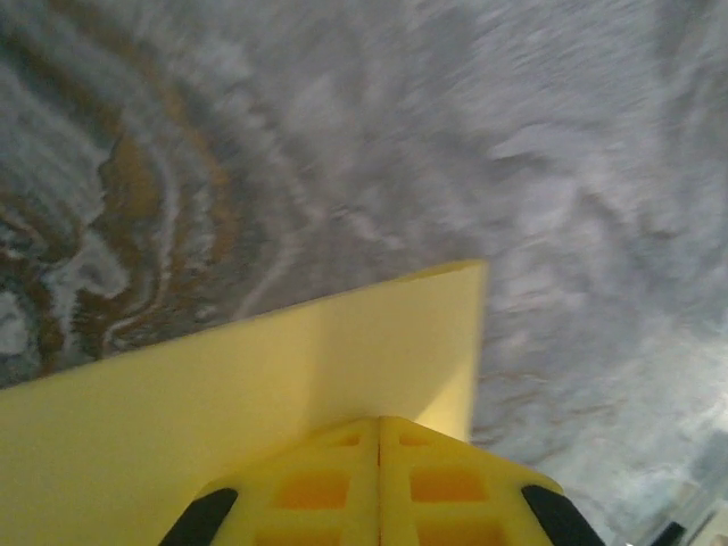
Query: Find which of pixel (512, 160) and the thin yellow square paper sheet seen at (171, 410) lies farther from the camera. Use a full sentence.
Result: Checking pixel (512, 160) against the thin yellow square paper sheet seen at (171, 410), the farther from the camera turns out to be pixel (512, 160).
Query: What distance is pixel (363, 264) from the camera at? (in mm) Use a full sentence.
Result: Pixel (363, 264) lies at roughly 82 mm from the camera.
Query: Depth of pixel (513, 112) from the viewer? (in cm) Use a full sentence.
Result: Along the camera's viewing axis, pixel (513, 112) is 9.2 cm out.
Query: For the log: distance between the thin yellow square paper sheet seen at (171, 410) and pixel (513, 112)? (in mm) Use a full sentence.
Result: The real-world distance between the thin yellow square paper sheet seen at (171, 410) and pixel (513, 112) is approximately 85 mm.
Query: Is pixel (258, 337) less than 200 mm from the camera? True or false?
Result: True
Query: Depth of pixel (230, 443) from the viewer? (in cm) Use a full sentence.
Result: In this image, the depth of pixel (230, 443) is roughly 7.4 cm.
